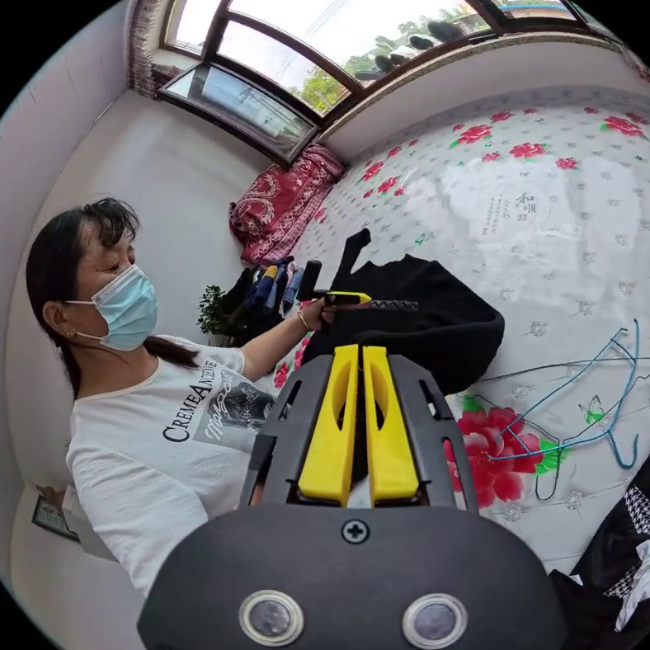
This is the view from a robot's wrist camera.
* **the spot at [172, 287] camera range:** 170.3 centimetres
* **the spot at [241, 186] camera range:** 181.6 centimetres
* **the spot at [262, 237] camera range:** 167.0 centimetres
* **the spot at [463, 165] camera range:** 66.6 centimetres
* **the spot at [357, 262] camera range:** 89.8 centimetres
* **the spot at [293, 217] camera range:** 165.3 centimetres
